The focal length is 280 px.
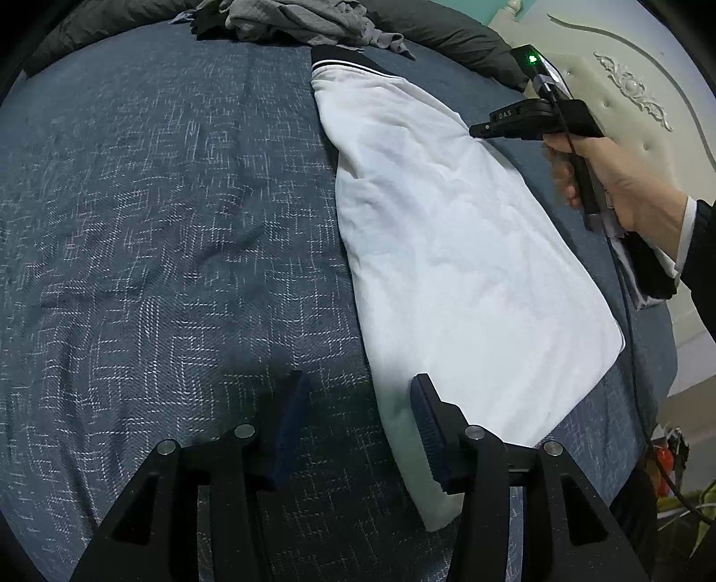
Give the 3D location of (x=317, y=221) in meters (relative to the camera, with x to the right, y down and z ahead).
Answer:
(-0.020, -0.045, 0.142)

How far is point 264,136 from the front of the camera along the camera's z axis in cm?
15.6

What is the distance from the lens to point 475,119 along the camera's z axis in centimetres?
31.2

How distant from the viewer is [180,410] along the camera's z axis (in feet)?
0.279

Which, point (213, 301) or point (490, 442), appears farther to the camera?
point (213, 301)

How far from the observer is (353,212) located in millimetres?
142

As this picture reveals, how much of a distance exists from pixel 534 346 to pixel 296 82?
1.000 feet

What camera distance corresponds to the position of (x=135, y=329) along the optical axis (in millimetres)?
89

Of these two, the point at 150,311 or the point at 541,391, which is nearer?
the point at 150,311

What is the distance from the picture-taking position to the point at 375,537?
0.088 m

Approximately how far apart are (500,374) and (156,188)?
215 millimetres

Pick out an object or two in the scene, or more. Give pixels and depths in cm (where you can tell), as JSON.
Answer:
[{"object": "white polo shirt", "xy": [452, 251], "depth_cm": 15.2}, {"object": "black collar", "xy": [345, 61]}, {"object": "blue bedspread", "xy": [157, 215], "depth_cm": 11.0}, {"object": "cream padded headboard", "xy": [636, 85]}]

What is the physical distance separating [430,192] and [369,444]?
0.151 m

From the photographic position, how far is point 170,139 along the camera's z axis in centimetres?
13.0

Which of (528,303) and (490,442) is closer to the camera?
(490,442)

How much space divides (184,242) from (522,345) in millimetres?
190

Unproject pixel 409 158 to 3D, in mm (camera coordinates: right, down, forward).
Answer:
(38, -104, 172)

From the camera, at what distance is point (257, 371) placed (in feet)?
0.338
